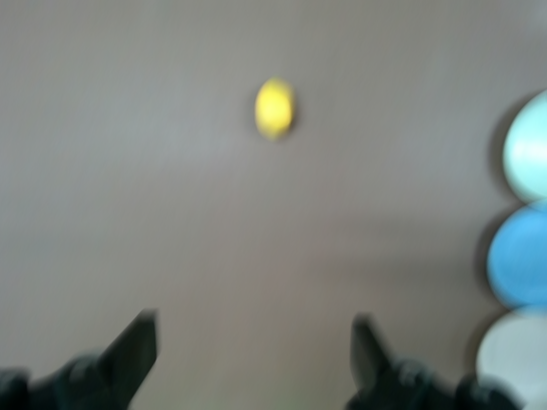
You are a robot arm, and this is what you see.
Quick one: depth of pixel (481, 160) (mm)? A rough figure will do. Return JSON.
{"estimate_mm": 602}

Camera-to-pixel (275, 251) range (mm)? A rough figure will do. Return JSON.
{"estimate_mm": 636}

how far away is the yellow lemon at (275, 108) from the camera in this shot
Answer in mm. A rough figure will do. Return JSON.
{"estimate_mm": 552}

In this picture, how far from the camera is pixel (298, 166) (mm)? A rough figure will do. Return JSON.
{"estimate_mm": 616}

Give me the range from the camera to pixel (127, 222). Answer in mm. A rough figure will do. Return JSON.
{"estimate_mm": 639}

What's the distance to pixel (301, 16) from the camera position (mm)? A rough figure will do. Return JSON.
{"estimate_mm": 585}

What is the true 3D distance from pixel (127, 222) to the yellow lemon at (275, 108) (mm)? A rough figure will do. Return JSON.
{"estimate_mm": 357}

